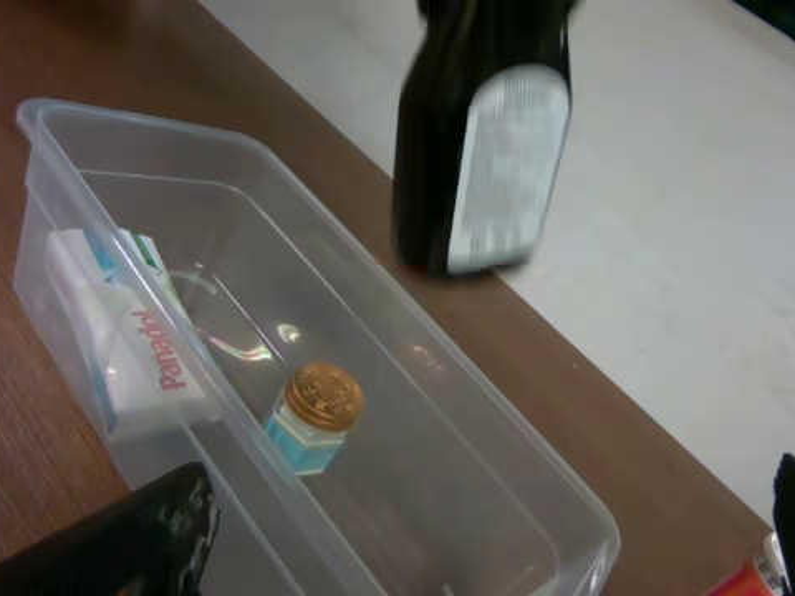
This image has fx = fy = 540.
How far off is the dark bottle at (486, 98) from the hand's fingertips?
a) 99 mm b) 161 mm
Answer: a
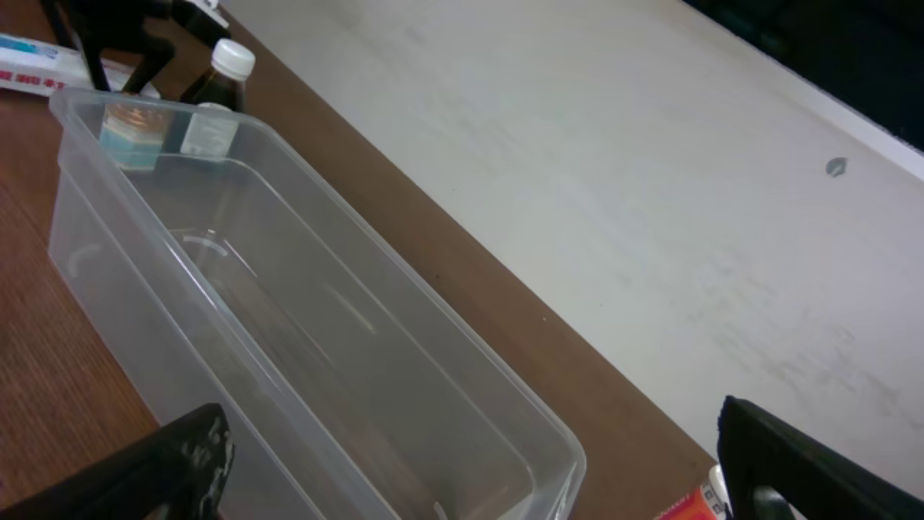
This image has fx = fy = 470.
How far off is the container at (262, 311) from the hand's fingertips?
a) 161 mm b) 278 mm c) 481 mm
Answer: b
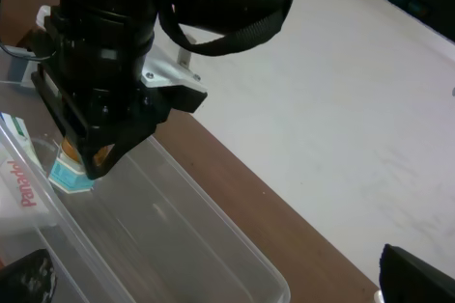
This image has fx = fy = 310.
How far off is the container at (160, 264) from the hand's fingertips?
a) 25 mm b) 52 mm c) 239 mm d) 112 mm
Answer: c
